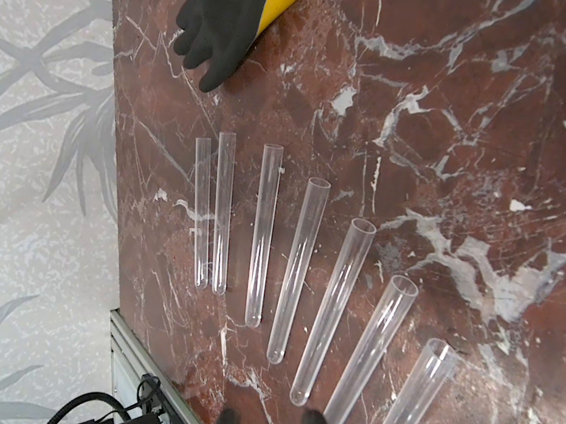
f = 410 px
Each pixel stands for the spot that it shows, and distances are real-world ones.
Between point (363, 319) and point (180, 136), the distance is 0.302 metres.
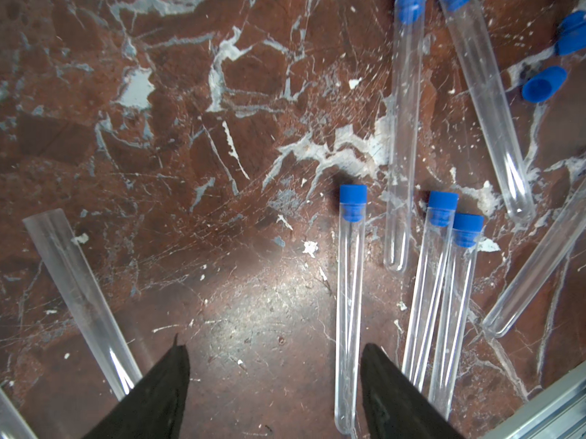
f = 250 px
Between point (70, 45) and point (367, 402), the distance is 0.192 metres.
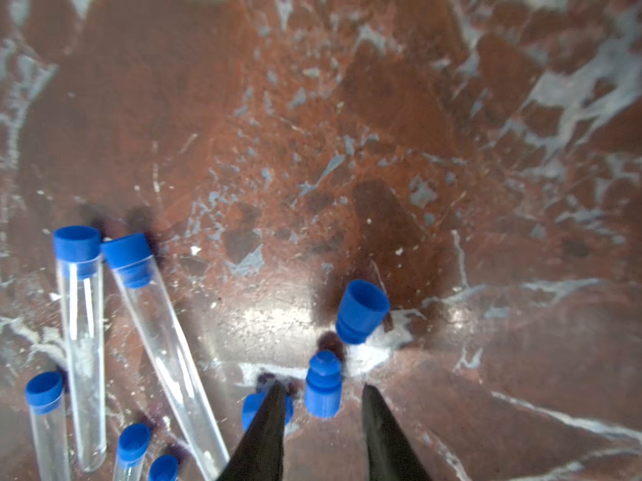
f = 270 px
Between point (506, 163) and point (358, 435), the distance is 0.123 metres.
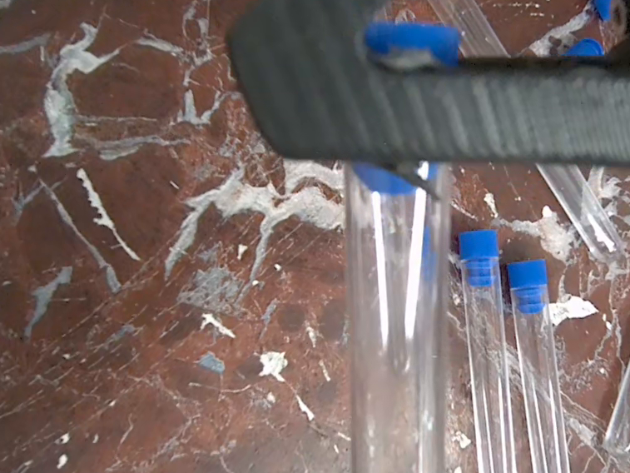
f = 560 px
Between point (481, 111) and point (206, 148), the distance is 0.154 metres.
